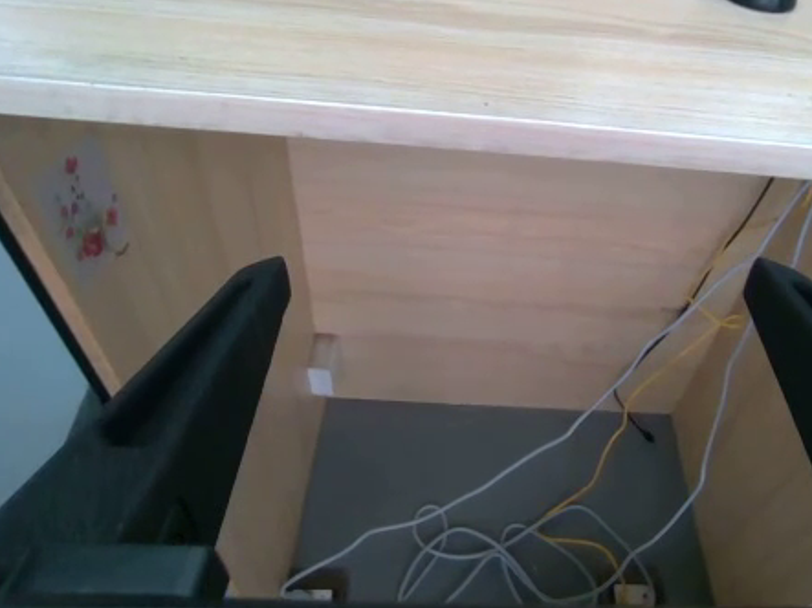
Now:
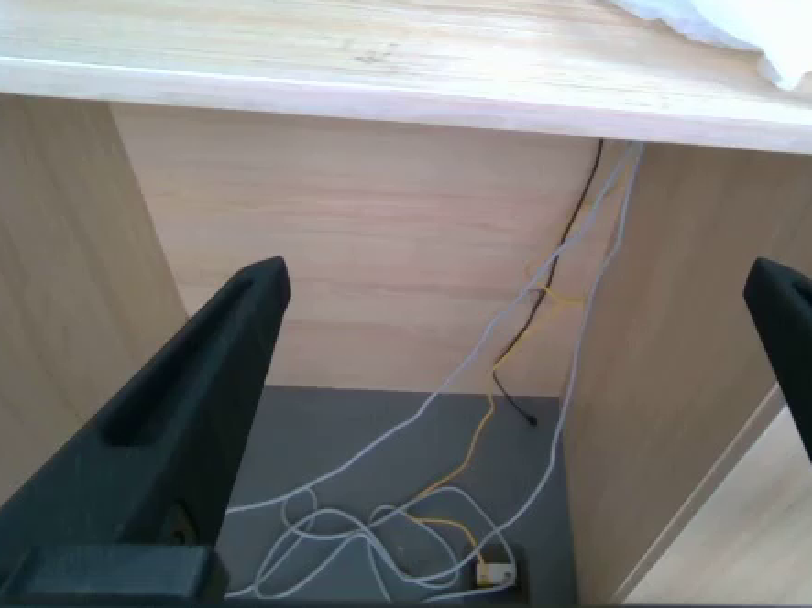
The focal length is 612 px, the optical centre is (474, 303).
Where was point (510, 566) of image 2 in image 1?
[647, 588]
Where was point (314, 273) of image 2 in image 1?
[453, 291]
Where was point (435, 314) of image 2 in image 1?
[568, 331]
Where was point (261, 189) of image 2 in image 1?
[421, 208]
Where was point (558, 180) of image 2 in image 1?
[725, 201]
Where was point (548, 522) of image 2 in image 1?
[680, 541]
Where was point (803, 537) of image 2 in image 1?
out of view
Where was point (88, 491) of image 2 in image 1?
on the gripper
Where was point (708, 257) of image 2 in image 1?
out of view
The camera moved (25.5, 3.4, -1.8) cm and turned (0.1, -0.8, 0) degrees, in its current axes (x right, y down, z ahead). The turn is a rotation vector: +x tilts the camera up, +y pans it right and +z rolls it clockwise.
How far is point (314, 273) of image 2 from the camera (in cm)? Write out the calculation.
Match in image 1: (453, 291)
Lens distortion: small
With the camera's turn undone = (453, 291) rotated by (-0.1, 0.8, 0) degrees = (462, 292)
Disparity in x = 462 - 314 = 148 px
Pixels from centre = 462 - 474 = -12 px
Depth = (focal length * move right - pixels from centre * move ahead) / disparity = (612 * 25.5 - (-12) * (-1.8)) / 148 = (15606 - 21.6) / 148 = 15584.4 / 148 = 105.3 cm
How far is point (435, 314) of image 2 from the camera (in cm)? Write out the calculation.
Match in image 1: (568, 331)
Lens distortion: small
With the camera's turn undone = (568, 331) rotated by (-0.1, 0.8, 0) degrees = (577, 332)
Disparity in x = 577 - 435 = 142 px
Pixels from centre = 577 - 474 = 103 px
Depth = (focal length * move right - pixels from centre * move ahead) / disparity = (612 * 25.5 - 103 * (-1.8)) / 142 = (15606 - (-185.4)) / 142 = 15791.4 / 142 = 111.2 cm
